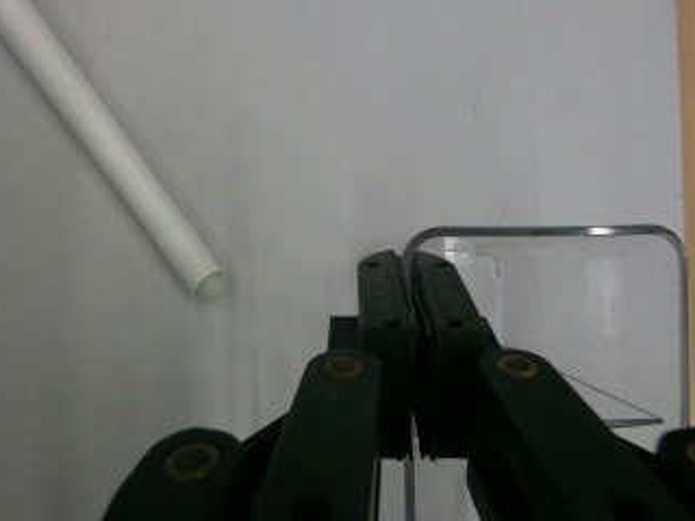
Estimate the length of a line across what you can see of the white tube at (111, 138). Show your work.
Real size: about 1.2 cm
Opposite edges: (91, 153), (122, 130)
Apparent size = sqrt((122 - 91)^2 + (153 - 130)^2) = 39 px
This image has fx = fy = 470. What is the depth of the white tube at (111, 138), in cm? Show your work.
Depth = focal length * real size / apparent size = 470 * 1.2 / 39 = 14.5 cm
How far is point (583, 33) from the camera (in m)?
0.271
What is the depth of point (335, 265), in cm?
19.4
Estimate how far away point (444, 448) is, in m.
0.081
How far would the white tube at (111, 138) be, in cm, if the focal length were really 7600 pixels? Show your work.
Depth = focal length * real size / apparent size = 7600 * 1.2 / 39 = 233.8 cm
